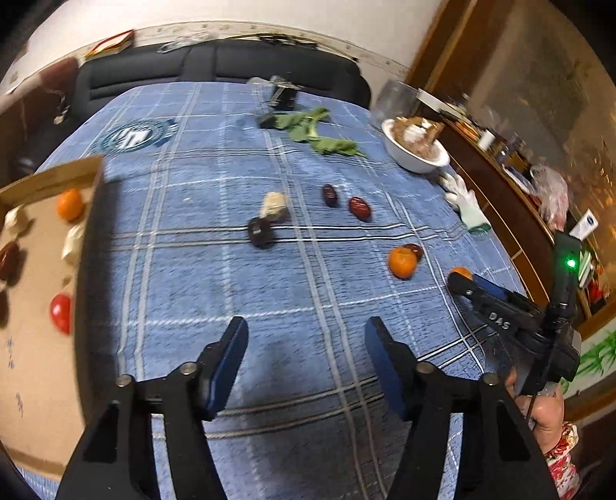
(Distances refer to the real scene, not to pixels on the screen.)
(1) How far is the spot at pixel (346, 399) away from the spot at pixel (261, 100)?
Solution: 0.553m
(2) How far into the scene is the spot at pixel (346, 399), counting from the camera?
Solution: 0.149m
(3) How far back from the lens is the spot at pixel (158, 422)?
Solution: 0.103m
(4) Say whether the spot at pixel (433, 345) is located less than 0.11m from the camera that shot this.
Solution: no
